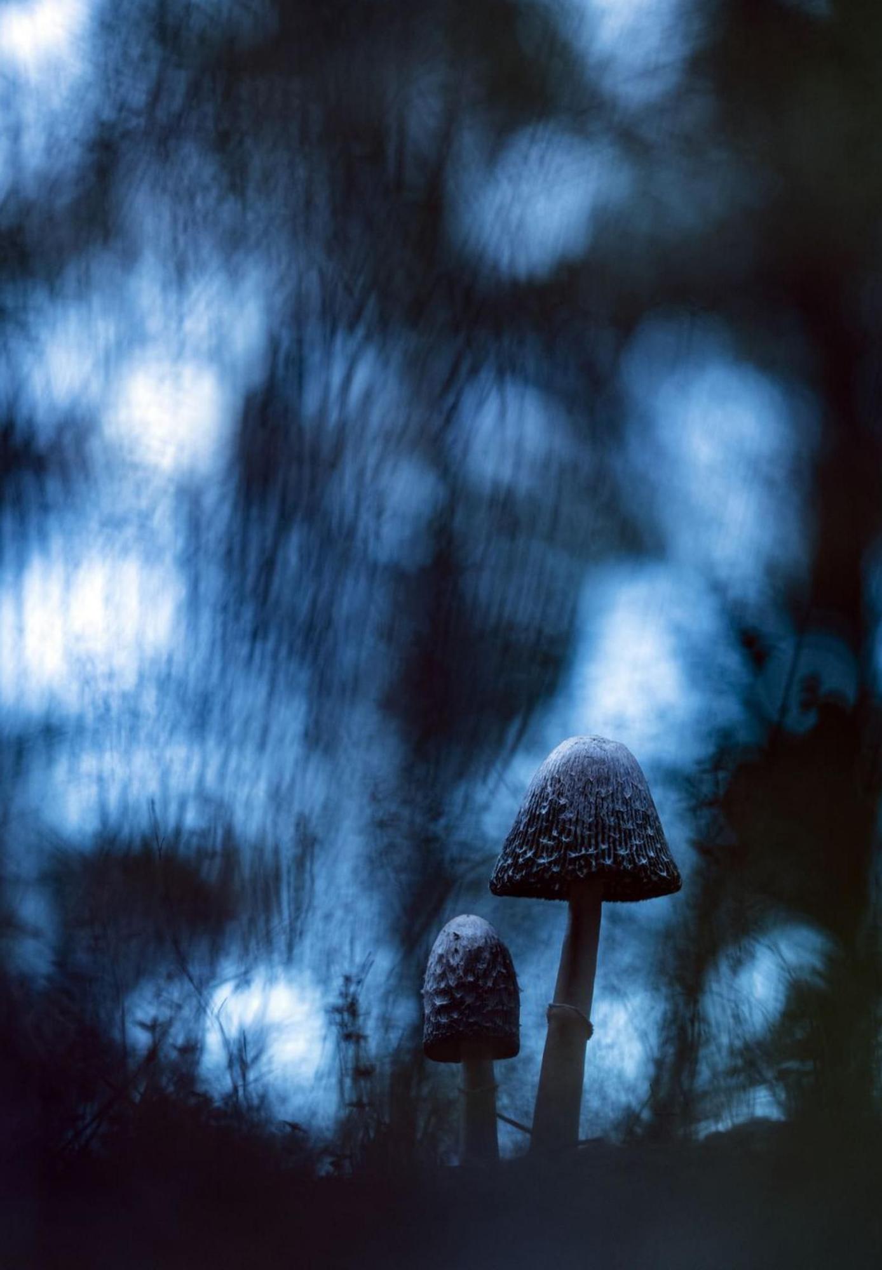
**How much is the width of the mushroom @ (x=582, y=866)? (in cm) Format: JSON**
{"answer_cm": 6.7}

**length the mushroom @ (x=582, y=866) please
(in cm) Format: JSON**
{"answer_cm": 14.8}

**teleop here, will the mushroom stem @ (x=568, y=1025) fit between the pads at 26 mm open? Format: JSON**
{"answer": true}

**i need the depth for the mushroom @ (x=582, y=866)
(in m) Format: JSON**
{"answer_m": 0.543}

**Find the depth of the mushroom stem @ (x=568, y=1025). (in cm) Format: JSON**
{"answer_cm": 53.1}

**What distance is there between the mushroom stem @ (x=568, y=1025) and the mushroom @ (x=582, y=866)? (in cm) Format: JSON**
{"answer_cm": 5.4}

